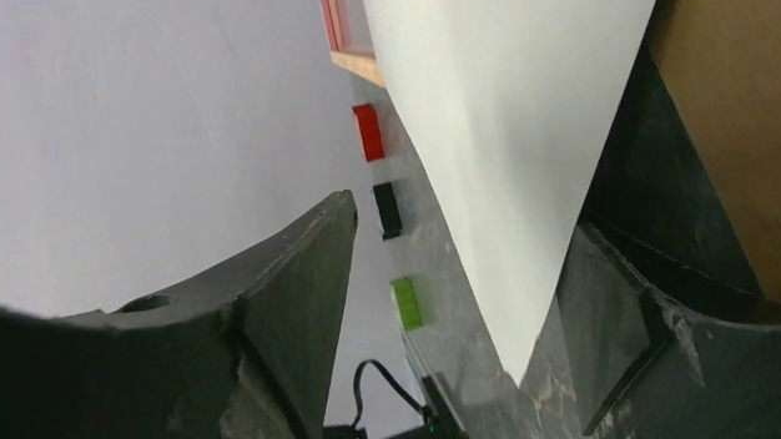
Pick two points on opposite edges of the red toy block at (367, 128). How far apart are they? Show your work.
Actual size ~ 5.6 cm
Edges: (362, 105), (375, 159)
Size in pixels = sqrt((375 - 362)**2 + (159 - 105)**2) = 56 px
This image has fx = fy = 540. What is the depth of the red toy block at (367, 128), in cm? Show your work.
Distance from the camera = focal length * actual size / size in pixels = 540 * 5.6 / 56 = 54.0 cm
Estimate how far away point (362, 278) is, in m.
0.756
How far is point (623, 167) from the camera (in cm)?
12.0
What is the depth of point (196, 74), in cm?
71.9
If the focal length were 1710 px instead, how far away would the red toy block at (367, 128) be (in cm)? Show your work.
Distance from the camera = focal length * actual size / size in pixels = 1710 * 5.6 / 56 = 171.0 cm
